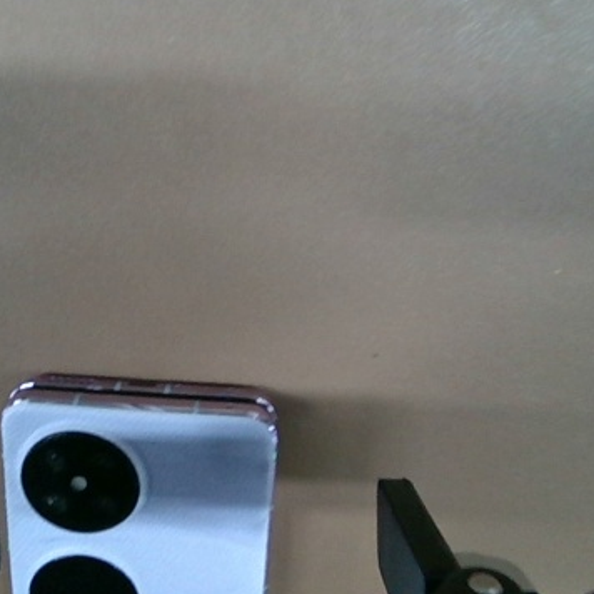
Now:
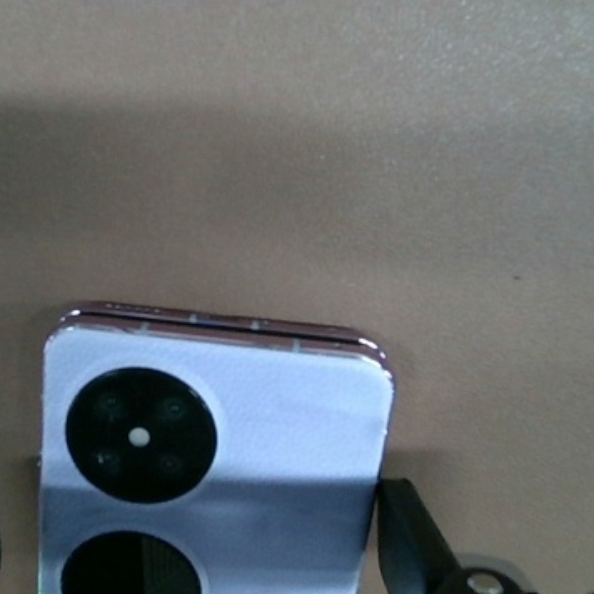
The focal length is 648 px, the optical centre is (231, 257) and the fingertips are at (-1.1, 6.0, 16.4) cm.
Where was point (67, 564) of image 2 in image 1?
[33, 581]
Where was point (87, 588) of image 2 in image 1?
out of view
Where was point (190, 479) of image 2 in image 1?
[122, 513]
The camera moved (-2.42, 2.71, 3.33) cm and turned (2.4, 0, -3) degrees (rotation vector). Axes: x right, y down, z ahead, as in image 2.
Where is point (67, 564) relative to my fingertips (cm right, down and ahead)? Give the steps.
Same point in image 1: (33, 581)
Lens distortion: small
Without the rotation = (33, 581) rotated by (-2.4, 0, 3) degrees = (11, 604)
Disparity in x = 11 - 67 = -56 px
Pixels from centre = 11 - 231 = -220 px
Depth = (focal length * move right - pixels from centre * move ahead) / disparity = (648 * (-2.42) - (-220) * 3.33) / (-56) = (-1568.16 - (-732.6)) / (-56) = -835.56 / (-56) = 14.9 cm
Right of the camera = (x - centre x) * depth / focal length = (67 - 231) * 14.9 / 648 = -3.8 cm
Down from the camera = (y - centre y) * depth / focal length = (564 - 257) * 14.9 / 648 = 7.1 cm
From the fingertips = (right, down, depth) - fingertips = (-3.8, 7.1, 14.9) - (-1.1, 6.0, 16.4) = (-2.7, 1.1, -1.5) cm
Is that point where the fingertips would close? maybe
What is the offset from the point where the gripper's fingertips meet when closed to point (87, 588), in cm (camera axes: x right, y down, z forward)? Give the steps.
Same point in image 1: out of view, so can't triangulate
Depth by eye: about 14.5 cm
Right of the camera = (x - centre x) * depth / focal length = (87 - 231) * 14.5 / 648 = -3.2 cm
Down from the camera = (y - centre y) * depth / focal length = (588 - 257) * 14.5 / 648 = 7.4 cm
From the fingertips = (right, down, depth) - fingertips = (-3.2, 7.4, 14.5) - (-1.1, 6.0, 16.4) = (-2.1, 1.4, -1.9) cm
Is that point where the fingertips would close? maybe
